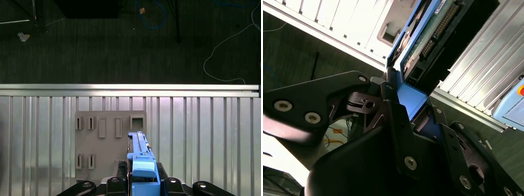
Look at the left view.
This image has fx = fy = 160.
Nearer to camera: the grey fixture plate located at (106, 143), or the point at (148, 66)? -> The grey fixture plate located at (106, 143) is in front.
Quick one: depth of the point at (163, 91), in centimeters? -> Somewhere near 47.6 centimeters.
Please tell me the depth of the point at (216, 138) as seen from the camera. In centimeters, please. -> Maybe 47.5 centimeters.
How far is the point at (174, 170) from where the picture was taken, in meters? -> It's about 0.474 meters away.
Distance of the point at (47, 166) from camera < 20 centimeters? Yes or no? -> no
